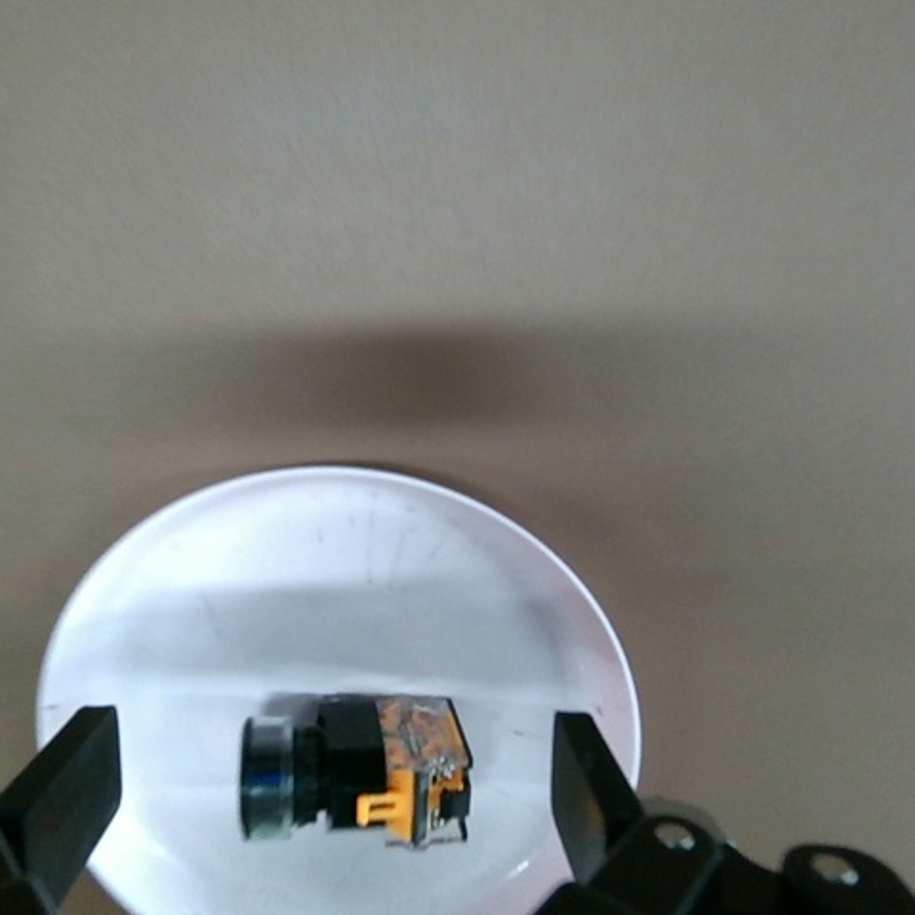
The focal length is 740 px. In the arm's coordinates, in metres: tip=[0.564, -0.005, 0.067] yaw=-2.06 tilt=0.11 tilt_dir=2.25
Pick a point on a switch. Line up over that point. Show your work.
Switch: at (361, 769)
Spot straight below the gripper: (364, 603)
Gap right in the picture ≈ 0.000 m
Gap up in the picture ≈ -0.038 m
Picture right, in the arm's axes = (cos(yaw), sin(yaw)) = (cos(-2.06), sin(-2.06)) = (-0.470, -0.883)
Picture up, in the arm's axes = (-sin(yaw), cos(yaw)) = (0.883, -0.470)
Move = gap right × picture right + gap up × picture up = 0.000 × (-0.470, -0.883) + (-0.038) × (0.883, -0.470) = (-0.034, 0.018) m
Target = tip + move = (0.564, -0.005) + (-0.034, 0.018) = (0.530, 0.013) m
Distance to move = √((-0.034)² + 0.018²) = 0.038 m
Lined up already (within 0.02 m)? 0.038 ≥ 0.02, so no
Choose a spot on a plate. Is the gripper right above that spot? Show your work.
Plate: at (349, 551)
Spot straight below the gripper: (364, 603)
Gap right in the picture ≈ -0.004 m
Gap up in the picture ≈ 0.017 m
Picture right, in the arm's axes = (cos(yaw), sin(yaw)) = (cos(-2.06), sin(-2.06)) = (-0.470, -0.883)
Picture up, in the arm's axes = (-sin(yaw), cos(yaw)) = (0.883, -0.470)
Move = gap right × picture right + gap up × picture up = -0.004 × (-0.470, -0.883) + 0.017 × (0.883, -0.470) = (0.017, -0.004) m
Target = tip + move = (0.564, -0.005) + (0.017, -0.004) = (0.581, -0.009) m
Distance to move = √(0.017² + (-0.004)²) = 0.017 m
Lined up (within 0.02 m)? 0.017 < 0.02, so yes
